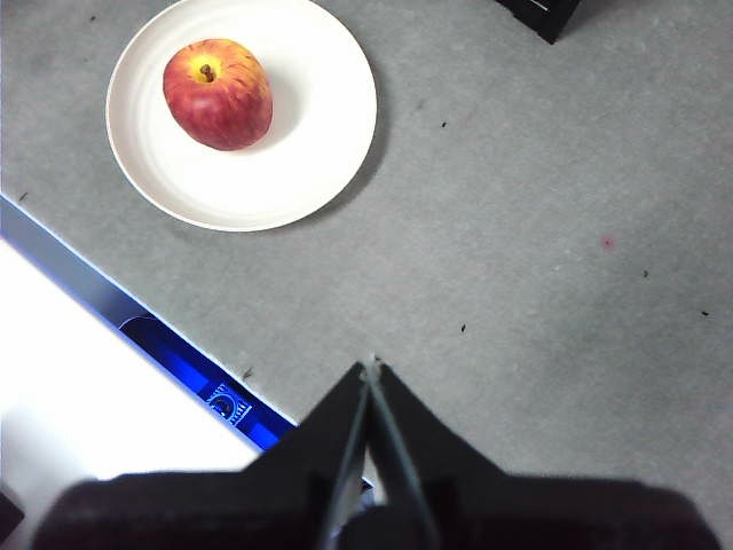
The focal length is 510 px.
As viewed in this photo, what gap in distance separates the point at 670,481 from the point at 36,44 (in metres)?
0.592

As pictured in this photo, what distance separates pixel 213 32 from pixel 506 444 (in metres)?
0.390

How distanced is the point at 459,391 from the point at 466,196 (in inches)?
5.91

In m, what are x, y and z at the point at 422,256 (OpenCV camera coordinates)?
(0.036, -0.013, 0.397)

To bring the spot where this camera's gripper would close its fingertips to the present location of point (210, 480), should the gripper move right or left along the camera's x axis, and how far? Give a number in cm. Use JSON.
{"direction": "left", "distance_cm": 1.8}

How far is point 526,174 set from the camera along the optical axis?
16.18 inches

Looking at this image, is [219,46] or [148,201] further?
[148,201]

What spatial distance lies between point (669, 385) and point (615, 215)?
133 mm

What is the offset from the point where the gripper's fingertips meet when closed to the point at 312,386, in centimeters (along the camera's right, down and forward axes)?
(-4.6, 5.6, 24.2)

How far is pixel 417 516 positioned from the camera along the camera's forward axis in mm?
76

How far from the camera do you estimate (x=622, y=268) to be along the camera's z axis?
0.399 meters

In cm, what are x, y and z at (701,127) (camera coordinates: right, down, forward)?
(26.6, -11.9, 42.3)

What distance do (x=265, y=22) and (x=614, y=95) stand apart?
0.952 feet

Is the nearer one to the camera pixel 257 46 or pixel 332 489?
pixel 332 489

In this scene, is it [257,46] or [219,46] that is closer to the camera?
[219,46]

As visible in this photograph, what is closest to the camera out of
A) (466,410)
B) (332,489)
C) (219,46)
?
(332,489)

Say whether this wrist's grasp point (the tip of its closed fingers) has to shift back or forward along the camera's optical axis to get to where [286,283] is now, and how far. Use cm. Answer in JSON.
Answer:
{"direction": "forward", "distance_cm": 25.5}

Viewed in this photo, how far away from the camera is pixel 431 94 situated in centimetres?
42.2

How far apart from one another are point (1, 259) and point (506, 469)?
39.8cm

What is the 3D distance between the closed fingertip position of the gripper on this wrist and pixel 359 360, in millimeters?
250

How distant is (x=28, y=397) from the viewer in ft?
1.189

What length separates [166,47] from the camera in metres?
0.406

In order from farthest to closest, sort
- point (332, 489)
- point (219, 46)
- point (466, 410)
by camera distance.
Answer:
point (466, 410), point (219, 46), point (332, 489)

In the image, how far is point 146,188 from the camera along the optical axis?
1.239 ft

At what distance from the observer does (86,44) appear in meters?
0.419

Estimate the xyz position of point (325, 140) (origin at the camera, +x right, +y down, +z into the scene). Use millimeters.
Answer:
(-39, -104, 404)

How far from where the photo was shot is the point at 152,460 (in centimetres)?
35.9
